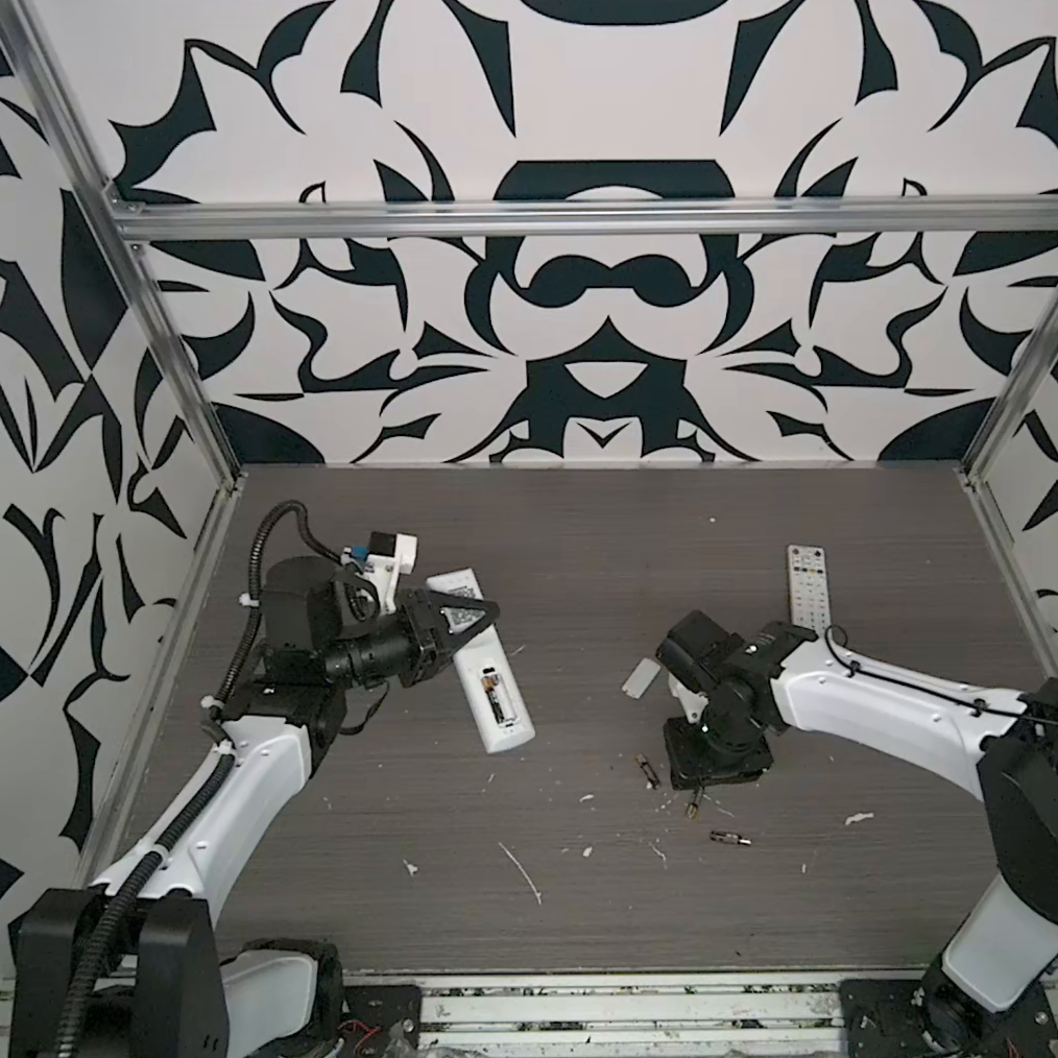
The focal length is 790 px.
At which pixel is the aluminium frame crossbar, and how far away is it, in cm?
(128, 218), 93.9 cm
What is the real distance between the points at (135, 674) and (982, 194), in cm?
121.2
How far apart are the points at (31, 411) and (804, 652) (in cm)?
81.3
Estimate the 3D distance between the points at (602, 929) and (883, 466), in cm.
83.0
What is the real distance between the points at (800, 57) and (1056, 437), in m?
0.62
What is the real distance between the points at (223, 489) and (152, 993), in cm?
98.7
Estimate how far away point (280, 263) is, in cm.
101.8
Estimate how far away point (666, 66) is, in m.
0.83
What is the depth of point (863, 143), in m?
0.90
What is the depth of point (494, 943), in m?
0.81
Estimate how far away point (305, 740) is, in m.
0.60
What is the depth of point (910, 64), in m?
0.84
